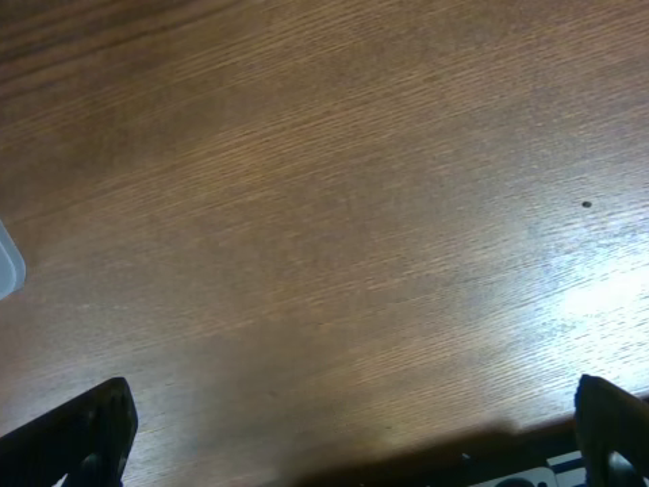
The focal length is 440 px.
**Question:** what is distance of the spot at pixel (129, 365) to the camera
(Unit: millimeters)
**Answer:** 298 millimeters

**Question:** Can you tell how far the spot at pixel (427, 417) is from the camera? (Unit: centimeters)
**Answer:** 29.1 centimeters

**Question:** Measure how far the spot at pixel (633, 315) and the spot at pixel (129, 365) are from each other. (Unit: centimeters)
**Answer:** 32.9 centimeters

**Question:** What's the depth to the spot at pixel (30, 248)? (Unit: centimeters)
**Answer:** 28.5 centimeters

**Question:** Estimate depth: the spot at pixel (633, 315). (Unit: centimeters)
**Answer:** 26.7 centimeters

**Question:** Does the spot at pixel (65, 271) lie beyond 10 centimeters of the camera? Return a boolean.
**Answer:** true

